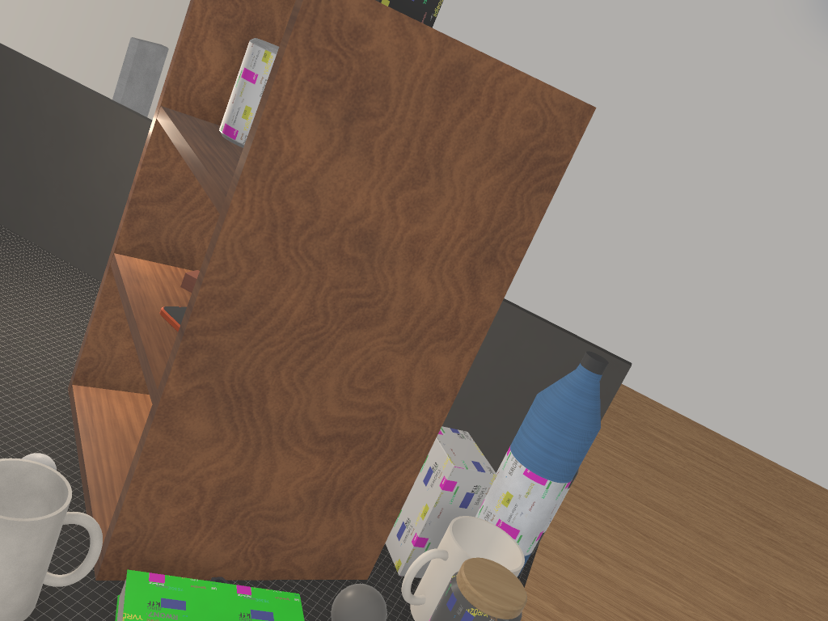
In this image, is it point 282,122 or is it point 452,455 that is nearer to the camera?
point 282,122

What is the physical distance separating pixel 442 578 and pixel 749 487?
407.0cm

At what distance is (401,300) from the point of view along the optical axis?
73.0cm

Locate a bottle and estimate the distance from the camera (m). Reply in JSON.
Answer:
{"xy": [546, 454], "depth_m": 0.945}

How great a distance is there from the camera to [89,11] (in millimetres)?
3936

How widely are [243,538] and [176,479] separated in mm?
111

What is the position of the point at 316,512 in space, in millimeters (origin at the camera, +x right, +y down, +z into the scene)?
(-101, 210, 806)

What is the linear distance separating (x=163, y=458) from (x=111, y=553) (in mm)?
110

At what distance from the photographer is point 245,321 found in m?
0.669

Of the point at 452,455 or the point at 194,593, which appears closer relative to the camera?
the point at 194,593

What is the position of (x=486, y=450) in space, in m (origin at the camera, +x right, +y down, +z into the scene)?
(0.128, 0.248, 1.370)

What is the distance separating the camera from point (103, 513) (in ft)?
2.585

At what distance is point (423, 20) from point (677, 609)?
262.8 cm

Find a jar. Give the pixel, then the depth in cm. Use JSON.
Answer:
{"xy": [482, 594], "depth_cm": 72.3}

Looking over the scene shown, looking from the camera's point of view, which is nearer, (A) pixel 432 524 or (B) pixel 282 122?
(B) pixel 282 122

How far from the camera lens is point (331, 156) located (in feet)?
2.079

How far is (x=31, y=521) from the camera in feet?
1.971

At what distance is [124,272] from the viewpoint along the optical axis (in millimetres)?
884

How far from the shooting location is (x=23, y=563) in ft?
2.020
